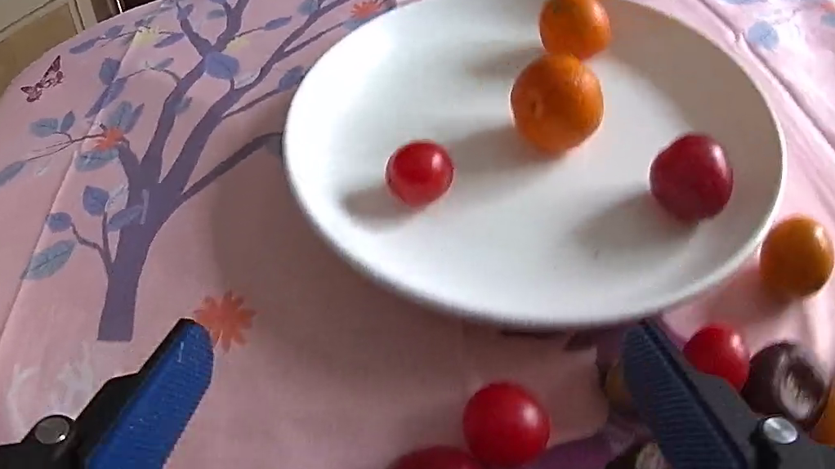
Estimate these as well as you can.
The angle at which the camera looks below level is 53°.
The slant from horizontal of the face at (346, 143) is 31°.
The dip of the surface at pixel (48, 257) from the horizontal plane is 0°.
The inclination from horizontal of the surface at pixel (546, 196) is 2°.
